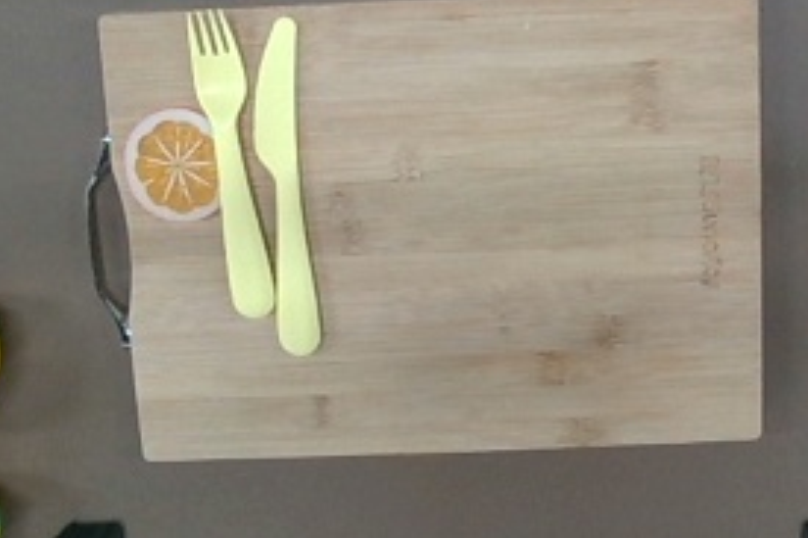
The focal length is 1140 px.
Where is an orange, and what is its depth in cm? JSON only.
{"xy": [166, 148], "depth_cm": 57.2}
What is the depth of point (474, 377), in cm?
59.5
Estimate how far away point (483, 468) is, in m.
0.61
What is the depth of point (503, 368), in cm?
59.4
